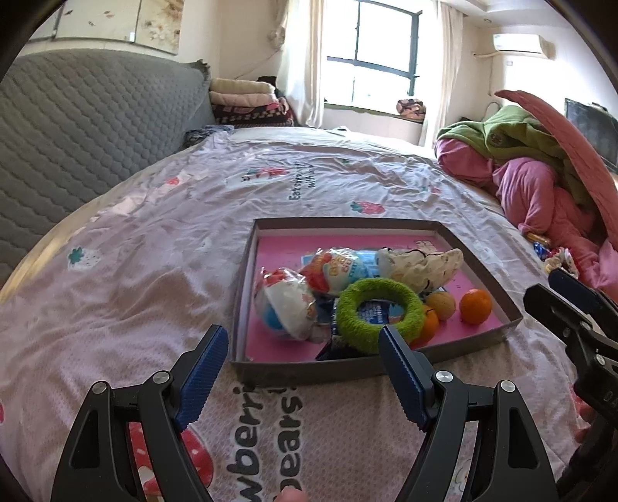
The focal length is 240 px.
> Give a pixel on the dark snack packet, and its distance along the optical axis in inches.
x=334, y=342, 6.9 inches
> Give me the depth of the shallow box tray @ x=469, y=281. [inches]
10.7
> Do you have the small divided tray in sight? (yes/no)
No
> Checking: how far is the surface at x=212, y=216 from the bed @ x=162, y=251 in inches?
4.5
